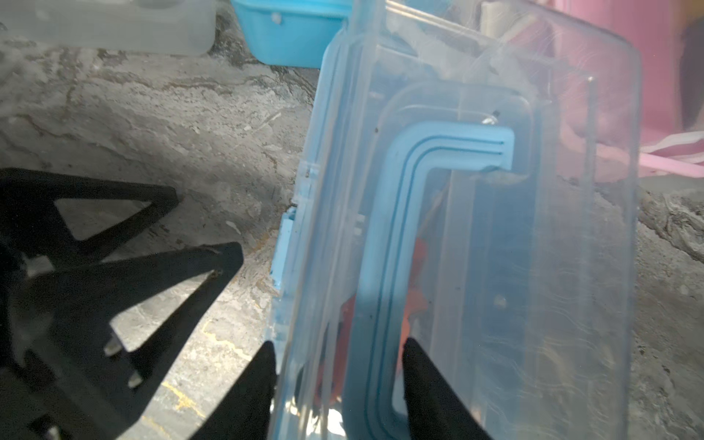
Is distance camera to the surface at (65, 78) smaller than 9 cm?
no

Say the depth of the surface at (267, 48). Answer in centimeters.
19.5 cm

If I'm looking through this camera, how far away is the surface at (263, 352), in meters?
0.087 m

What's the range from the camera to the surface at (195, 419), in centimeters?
17.8 cm

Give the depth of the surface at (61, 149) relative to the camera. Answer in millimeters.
182 mm

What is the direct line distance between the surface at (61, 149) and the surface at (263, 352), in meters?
0.223 m

